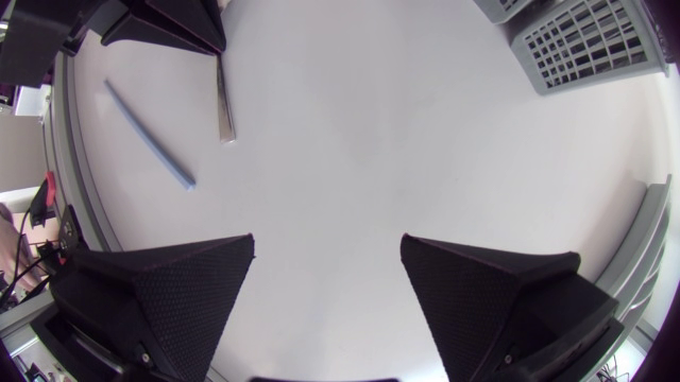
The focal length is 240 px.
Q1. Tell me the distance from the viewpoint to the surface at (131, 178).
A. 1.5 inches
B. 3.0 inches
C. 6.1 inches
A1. C

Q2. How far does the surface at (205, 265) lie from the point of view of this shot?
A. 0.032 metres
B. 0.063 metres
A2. B

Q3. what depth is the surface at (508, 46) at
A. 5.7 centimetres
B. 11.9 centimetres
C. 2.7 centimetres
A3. B

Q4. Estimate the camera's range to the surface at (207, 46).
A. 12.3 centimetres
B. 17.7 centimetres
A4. A

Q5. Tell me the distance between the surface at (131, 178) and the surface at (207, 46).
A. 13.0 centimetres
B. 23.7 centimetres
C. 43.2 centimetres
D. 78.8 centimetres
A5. A

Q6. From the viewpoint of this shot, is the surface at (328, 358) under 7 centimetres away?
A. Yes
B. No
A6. B

